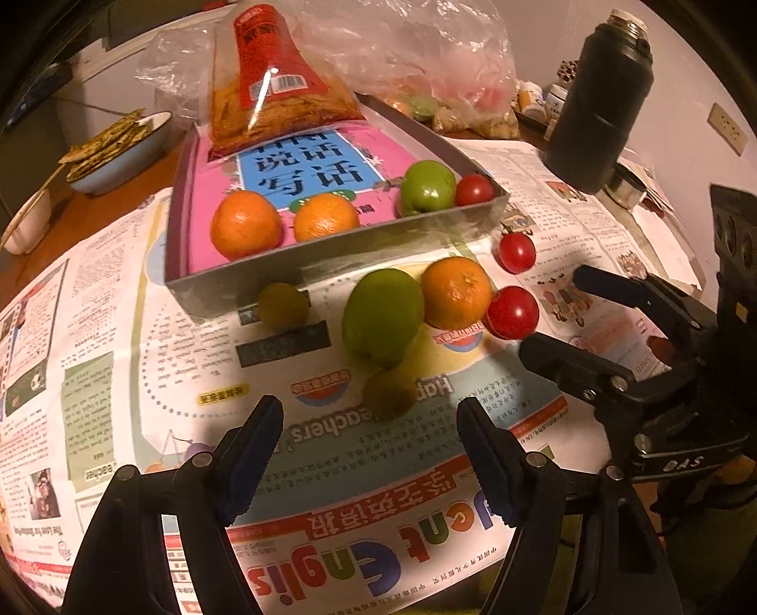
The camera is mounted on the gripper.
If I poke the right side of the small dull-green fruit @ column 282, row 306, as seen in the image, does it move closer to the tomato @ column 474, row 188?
No
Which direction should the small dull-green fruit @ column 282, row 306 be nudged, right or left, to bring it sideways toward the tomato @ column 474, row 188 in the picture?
Right
